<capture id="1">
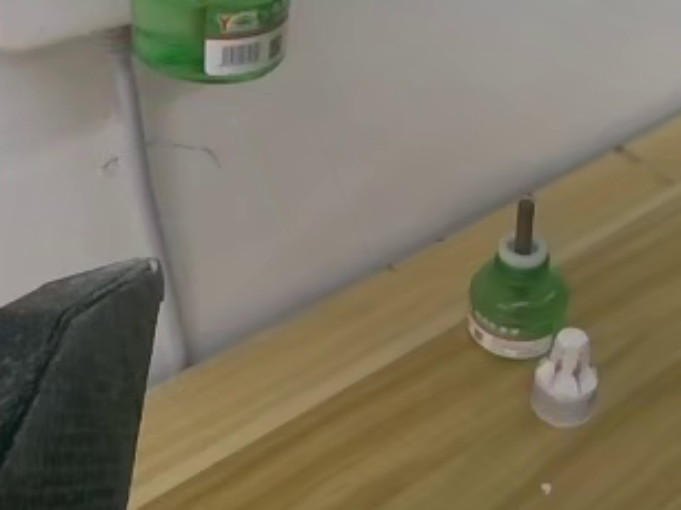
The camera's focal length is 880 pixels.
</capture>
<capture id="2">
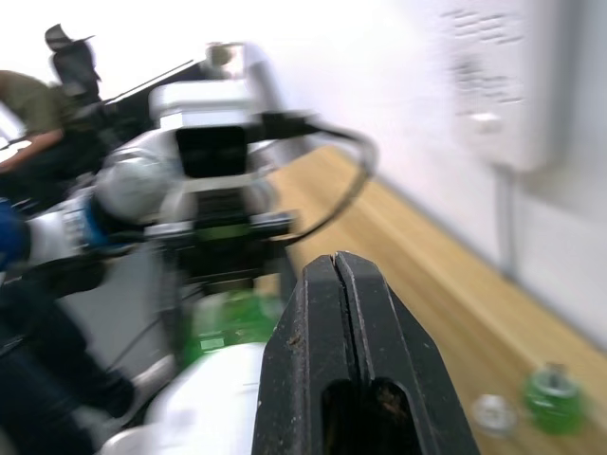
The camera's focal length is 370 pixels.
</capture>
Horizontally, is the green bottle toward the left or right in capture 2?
right

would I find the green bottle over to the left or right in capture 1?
left

